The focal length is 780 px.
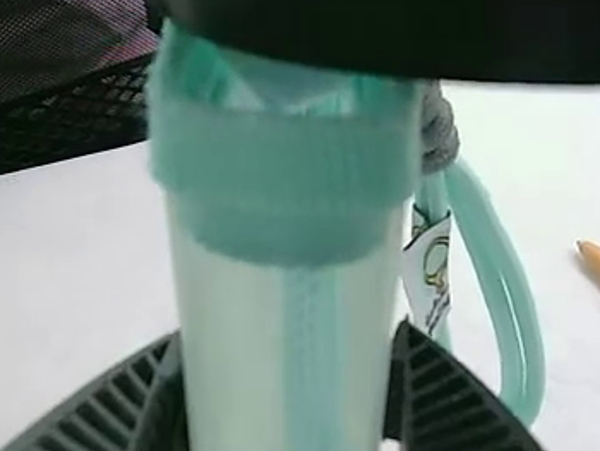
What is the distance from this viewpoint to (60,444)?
9.7 centimetres

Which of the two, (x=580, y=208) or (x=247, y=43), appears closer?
(x=247, y=43)

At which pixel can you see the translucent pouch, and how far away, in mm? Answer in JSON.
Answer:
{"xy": [282, 198], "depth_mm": 89}

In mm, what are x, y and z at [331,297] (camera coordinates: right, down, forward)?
(4, 9, 98)

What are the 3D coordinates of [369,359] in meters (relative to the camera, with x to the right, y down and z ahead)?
(0.009, 0.018, 0.109)

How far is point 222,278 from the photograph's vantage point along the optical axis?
98 mm

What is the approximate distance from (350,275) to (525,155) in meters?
0.34

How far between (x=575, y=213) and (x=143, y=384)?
30.6 centimetres

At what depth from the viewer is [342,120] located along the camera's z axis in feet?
0.28

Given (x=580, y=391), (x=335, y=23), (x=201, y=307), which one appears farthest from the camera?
(x=580, y=391)

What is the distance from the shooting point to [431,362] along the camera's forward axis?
119mm

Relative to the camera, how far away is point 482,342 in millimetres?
317

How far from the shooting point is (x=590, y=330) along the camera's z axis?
32.4 centimetres

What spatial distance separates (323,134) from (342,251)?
1.6 cm

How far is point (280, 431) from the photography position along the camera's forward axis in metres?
0.11

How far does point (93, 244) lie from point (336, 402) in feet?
0.84

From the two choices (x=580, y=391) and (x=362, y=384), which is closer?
(x=362, y=384)

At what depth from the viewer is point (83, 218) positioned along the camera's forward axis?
35.9cm
